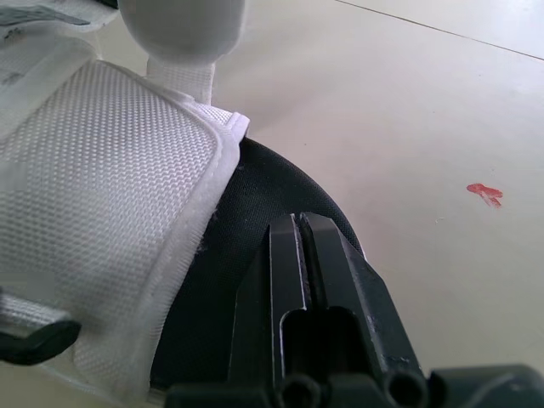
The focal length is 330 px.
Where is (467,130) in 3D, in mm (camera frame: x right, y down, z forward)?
(86, -33, 146)

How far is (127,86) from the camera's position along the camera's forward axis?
92 millimetres

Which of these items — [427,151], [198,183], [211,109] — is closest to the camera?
[198,183]

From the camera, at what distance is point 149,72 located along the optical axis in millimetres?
111

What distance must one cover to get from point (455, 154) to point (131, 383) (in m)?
0.139

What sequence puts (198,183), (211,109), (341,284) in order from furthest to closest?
(211,109) > (198,183) > (341,284)

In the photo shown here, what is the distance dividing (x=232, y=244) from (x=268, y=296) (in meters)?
0.039

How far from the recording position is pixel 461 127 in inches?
5.82

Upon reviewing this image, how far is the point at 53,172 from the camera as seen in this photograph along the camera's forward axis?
74 mm

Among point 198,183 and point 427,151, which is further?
point 427,151

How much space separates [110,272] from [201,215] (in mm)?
23

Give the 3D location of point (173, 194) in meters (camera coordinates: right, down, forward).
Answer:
(-0.024, -0.003, 0.079)

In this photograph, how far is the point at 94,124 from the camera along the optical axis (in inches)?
3.34

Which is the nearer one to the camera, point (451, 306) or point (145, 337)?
point (145, 337)

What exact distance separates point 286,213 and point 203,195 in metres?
0.035

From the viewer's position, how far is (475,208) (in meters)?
0.120

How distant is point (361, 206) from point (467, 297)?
0.045 meters

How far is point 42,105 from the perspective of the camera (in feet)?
0.265

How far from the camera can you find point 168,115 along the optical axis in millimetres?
96

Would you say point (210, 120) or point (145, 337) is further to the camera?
point (210, 120)

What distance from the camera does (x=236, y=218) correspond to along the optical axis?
106 mm

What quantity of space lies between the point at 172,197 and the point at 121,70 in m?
0.044

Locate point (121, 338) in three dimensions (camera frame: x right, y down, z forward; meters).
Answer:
(-0.032, 0.028, 0.069)
